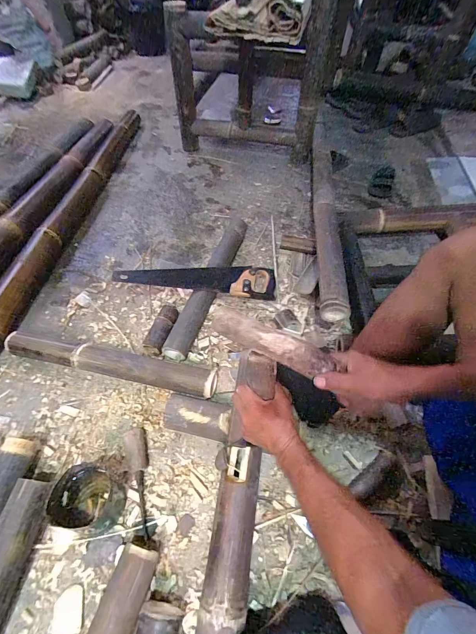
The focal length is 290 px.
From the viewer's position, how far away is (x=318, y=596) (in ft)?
1.623

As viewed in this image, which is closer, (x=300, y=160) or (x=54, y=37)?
(x=300, y=160)

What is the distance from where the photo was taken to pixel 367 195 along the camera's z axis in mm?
1167

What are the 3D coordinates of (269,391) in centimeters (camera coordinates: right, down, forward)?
(5.3, 12.6, 49.0)

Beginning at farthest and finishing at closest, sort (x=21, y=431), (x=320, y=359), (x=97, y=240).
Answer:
1. (x=97, y=240)
2. (x=21, y=431)
3. (x=320, y=359)

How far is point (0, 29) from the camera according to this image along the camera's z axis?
1.326 metres

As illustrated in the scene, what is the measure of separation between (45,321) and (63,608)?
633 millimetres

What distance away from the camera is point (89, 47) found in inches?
70.59

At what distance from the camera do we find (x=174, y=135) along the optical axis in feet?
4.622

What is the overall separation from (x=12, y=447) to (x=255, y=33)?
115.2 cm

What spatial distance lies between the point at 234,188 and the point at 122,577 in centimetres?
123.2

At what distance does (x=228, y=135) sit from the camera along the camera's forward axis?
1.297 m

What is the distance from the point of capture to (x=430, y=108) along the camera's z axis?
117.8cm

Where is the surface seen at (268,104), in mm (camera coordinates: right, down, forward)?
(146, -1042, 1445)

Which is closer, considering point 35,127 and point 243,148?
point 243,148

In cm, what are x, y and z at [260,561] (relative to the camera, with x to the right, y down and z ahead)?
(4.0, 44.4, 52.4)

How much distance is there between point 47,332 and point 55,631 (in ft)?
2.026

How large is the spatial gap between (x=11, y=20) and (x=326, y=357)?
200.5 centimetres

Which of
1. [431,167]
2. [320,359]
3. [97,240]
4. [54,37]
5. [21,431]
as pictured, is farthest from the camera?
[54,37]

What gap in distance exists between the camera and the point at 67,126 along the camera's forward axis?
4.782ft

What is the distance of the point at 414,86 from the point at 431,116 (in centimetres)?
15.2

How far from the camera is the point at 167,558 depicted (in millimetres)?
521

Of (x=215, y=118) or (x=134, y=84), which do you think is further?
(x=134, y=84)
